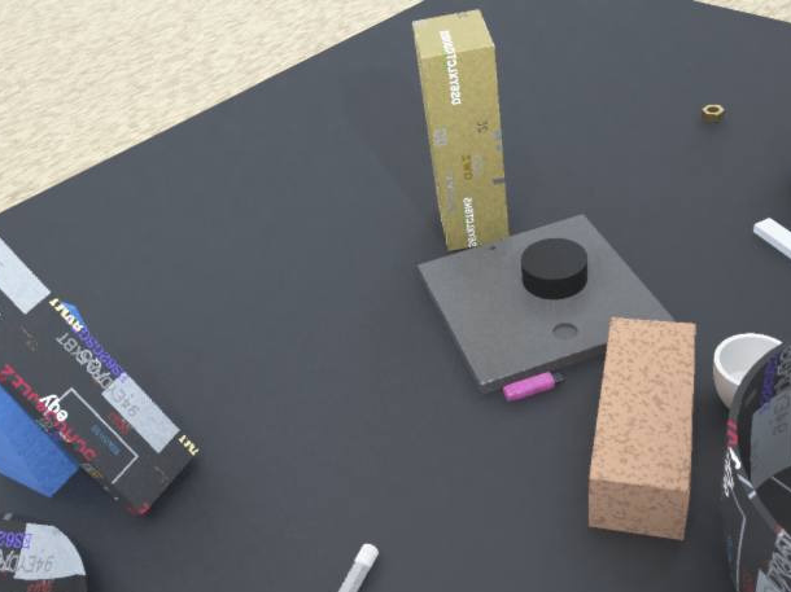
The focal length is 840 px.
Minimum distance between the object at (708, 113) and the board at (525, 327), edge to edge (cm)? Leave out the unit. 18.0
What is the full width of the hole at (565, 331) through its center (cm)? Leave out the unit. 1.7
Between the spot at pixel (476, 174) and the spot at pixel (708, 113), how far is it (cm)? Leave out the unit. 25.8
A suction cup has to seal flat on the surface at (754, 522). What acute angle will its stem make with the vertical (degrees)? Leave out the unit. 89
